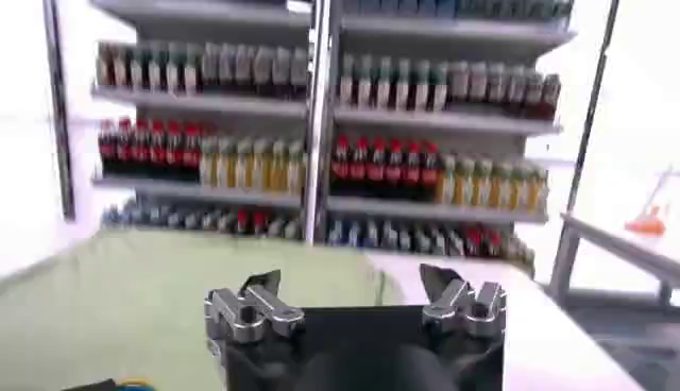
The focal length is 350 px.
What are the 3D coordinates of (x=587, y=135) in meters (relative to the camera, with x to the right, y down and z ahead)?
(0.887, -0.244, 1.273)

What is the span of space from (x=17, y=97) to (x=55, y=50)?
385 mm

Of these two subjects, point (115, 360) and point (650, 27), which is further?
point (650, 27)

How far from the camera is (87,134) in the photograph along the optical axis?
81.91 inches

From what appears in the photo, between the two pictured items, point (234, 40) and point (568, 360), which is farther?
point (234, 40)

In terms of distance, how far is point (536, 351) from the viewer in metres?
0.398

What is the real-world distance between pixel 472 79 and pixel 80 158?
2.245 meters

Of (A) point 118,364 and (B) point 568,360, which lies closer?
(A) point 118,364

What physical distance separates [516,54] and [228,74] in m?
1.058

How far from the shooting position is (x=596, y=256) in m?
2.155

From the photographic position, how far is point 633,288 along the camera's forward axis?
2175mm

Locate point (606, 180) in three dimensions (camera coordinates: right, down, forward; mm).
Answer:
(1522, -129, 2023)

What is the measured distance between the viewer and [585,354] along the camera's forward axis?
403mm

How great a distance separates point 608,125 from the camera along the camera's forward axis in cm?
191.8

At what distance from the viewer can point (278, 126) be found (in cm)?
139.5

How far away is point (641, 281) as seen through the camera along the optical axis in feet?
7.139

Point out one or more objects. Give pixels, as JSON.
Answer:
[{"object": "green cloth", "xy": [129, 309]}]

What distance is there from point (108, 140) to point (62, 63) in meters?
1.184
